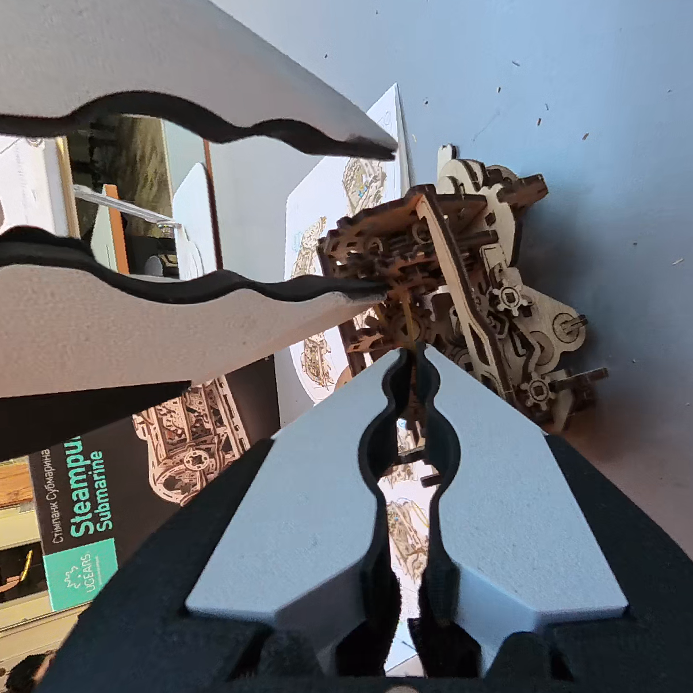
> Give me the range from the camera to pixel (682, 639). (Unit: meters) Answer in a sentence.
Measured from the camera, pixel (682, 639) is 0.051 m away.
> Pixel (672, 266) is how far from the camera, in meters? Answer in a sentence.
From where the picture was taken, pixel (672, 266) is about 0.128 m away.
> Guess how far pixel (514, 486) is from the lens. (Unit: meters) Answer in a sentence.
Relative to the camera, pixel (514, 486) sits at a depth of 0.078 m.
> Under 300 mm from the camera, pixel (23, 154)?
No
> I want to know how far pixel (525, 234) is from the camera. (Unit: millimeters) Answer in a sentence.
The estimated depth of pixel (525, 234) from the camera is 175 mm.
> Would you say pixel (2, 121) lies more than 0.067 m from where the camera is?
Yes
